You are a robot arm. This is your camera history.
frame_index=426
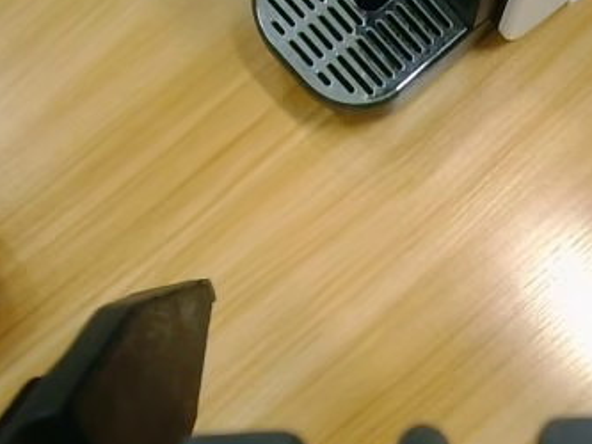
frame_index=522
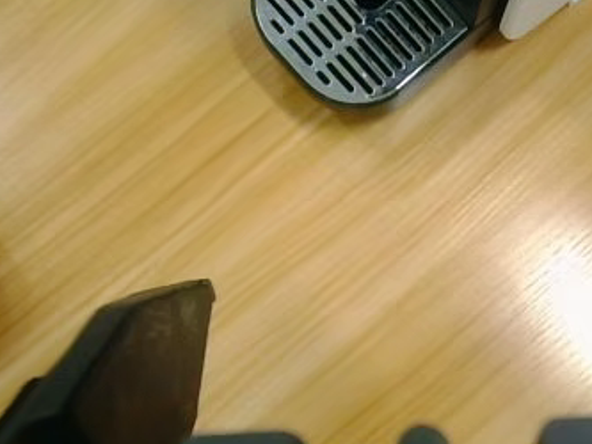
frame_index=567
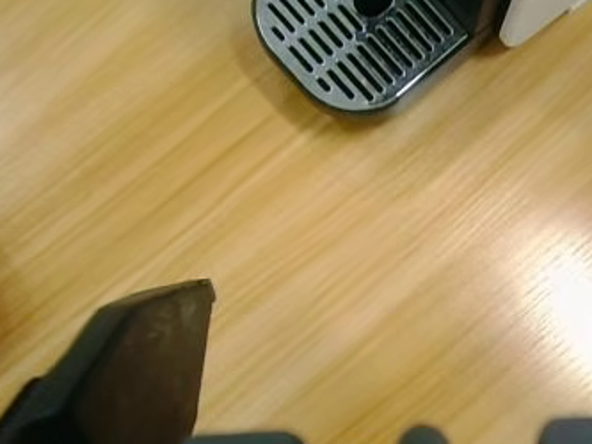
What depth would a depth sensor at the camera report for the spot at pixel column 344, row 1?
Estimated at 10.4 inches.

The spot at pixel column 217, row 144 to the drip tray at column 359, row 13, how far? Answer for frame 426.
Somewhere around 3.6 inches.

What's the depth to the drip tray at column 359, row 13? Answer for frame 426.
Somewhere near 10.4 inches.

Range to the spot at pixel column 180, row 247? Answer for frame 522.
10.7 inches or so.

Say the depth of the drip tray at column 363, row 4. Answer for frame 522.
It's 10.4 inches away.

